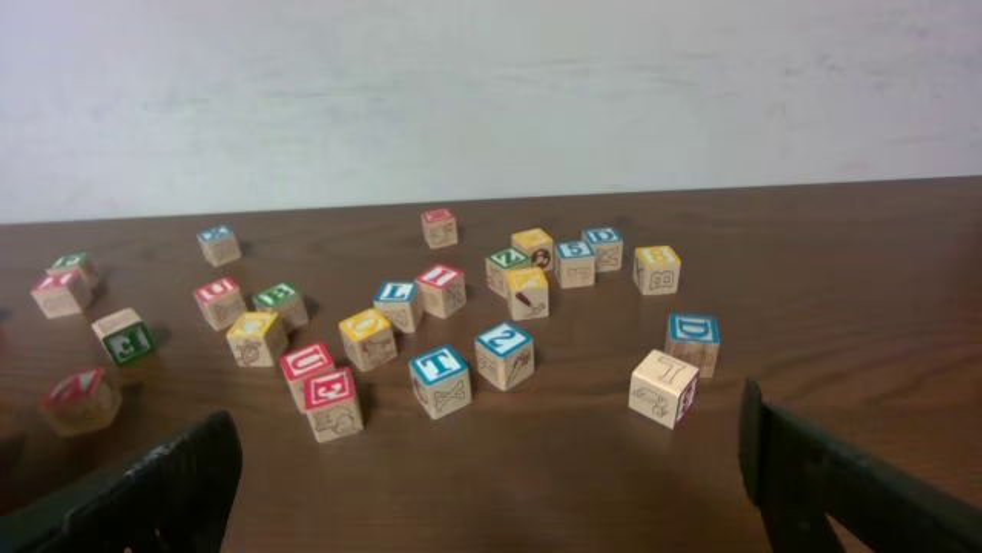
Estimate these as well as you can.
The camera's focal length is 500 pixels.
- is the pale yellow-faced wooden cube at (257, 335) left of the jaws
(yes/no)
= Yes
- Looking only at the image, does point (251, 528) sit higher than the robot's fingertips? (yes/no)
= No
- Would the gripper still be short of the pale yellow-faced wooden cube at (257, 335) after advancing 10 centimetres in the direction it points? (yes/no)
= Yes
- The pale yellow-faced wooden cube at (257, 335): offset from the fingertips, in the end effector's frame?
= Left by 17.0 centimetres, down by 12.1 centimetres and forward by 24.0 centimetres
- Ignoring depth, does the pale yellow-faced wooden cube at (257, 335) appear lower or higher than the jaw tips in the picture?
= Higher
